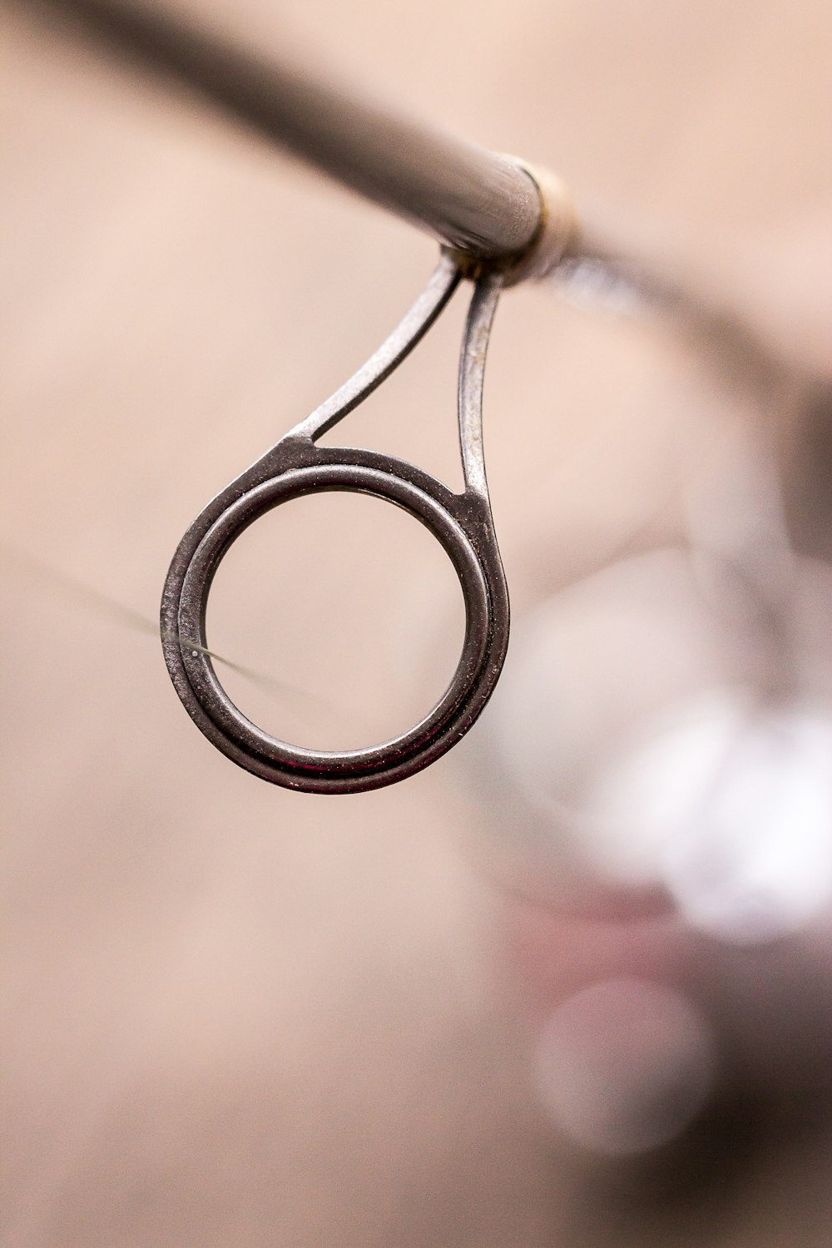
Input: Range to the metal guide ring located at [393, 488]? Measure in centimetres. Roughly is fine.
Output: Roughly 8cm.
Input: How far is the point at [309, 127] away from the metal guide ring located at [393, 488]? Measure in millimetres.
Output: Roughly 24mm.
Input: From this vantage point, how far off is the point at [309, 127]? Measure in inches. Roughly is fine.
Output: Roughly 3in.
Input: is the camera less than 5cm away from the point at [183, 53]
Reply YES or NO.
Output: NO.
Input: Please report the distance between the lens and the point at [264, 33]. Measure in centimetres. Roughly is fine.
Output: Roughly 6cm.
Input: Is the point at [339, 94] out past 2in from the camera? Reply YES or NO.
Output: YES.
